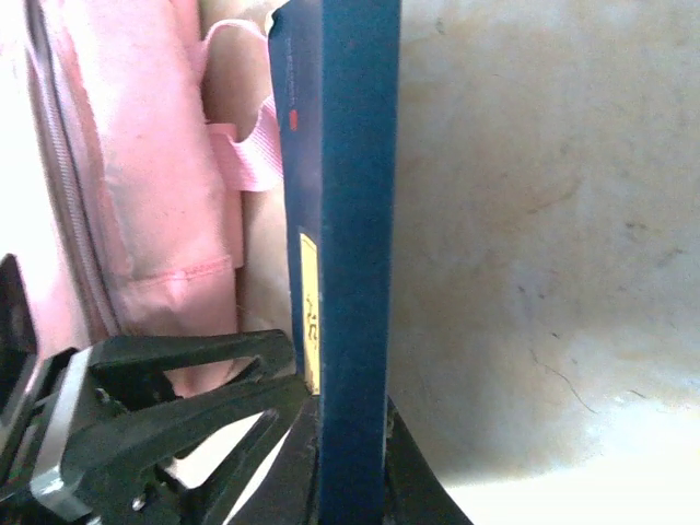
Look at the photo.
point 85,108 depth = 15.5 cm
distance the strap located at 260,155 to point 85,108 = 6.5 cm
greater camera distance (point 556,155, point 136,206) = point 136,206
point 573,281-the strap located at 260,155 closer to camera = point 573,281
